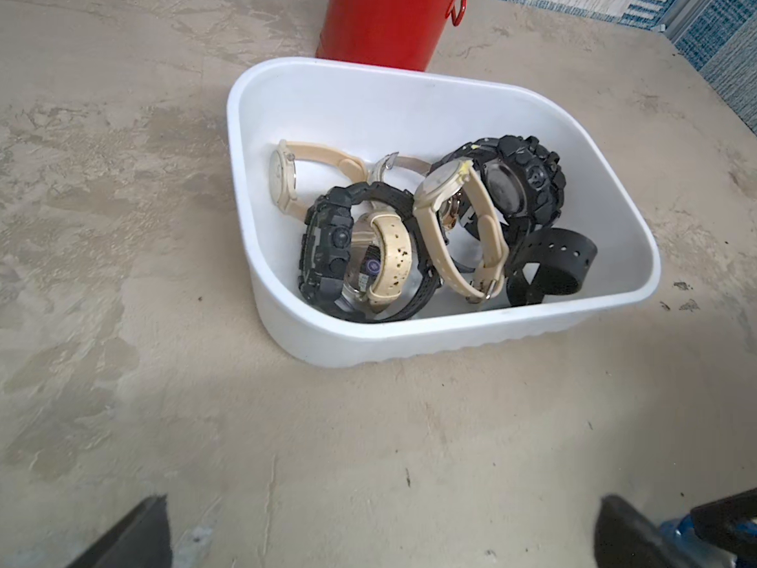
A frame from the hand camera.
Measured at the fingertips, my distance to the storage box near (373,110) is 23.1 centimetres.
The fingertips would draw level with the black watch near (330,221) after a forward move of 13.2 centimetres.
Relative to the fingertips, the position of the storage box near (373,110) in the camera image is higher.
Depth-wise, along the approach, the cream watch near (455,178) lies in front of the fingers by 16.0 centimetres.
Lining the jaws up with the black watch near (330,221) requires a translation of 2.6 centimetres left and 1.3 centimetres up.
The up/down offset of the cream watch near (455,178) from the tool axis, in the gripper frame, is 2.5 centimetres up.
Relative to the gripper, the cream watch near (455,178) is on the right.
